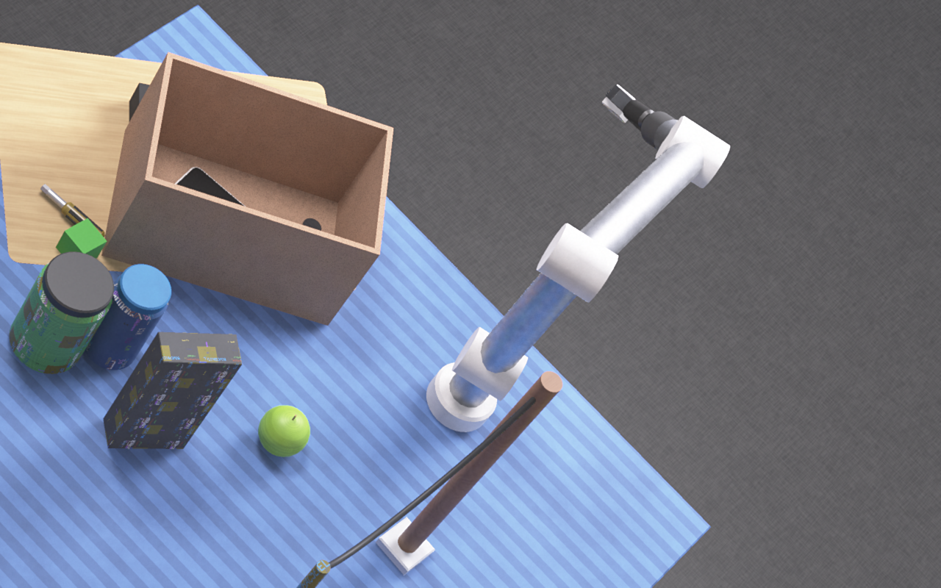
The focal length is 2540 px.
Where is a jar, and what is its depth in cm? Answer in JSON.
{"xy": [62, 312], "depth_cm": 289.6}
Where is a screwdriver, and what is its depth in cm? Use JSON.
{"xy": [69, 209], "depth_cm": 311.4}
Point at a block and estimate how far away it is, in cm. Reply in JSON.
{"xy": [81, 239], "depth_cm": 307.2}
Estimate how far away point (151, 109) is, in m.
3.09
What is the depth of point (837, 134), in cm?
497.7
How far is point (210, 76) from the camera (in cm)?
313.0
